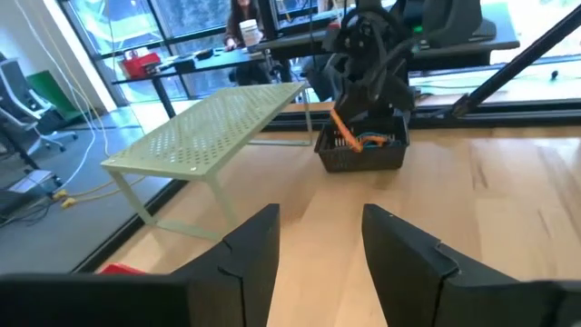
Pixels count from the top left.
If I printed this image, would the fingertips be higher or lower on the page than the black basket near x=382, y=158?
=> lower
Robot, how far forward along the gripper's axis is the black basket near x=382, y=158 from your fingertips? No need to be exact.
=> about 14 inches
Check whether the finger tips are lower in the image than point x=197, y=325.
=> no
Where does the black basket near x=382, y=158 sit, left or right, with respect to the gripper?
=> right
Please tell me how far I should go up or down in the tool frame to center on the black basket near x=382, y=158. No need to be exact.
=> down 4 inches
